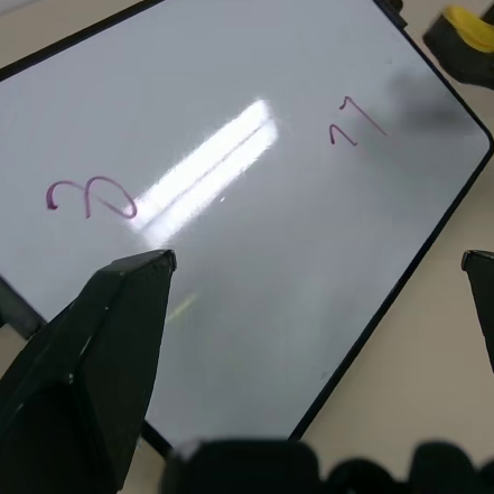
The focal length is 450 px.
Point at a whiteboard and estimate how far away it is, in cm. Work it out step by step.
Location: (206, 130)
Edges: (87, 38), (372, 317)
Apparent size = √((372 - 87)² + (317 - 38)²) = 399 px
Actual size ≈ 18.9 cm
Distance from the camera = focal length · actual size / apparent size = 450 · 18.9 / 399 = 21.3 cm
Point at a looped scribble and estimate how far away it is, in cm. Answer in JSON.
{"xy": [52, 205], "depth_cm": 17.4}
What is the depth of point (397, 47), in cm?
29.1
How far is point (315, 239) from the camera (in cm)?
22.0
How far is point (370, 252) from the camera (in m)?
0.232
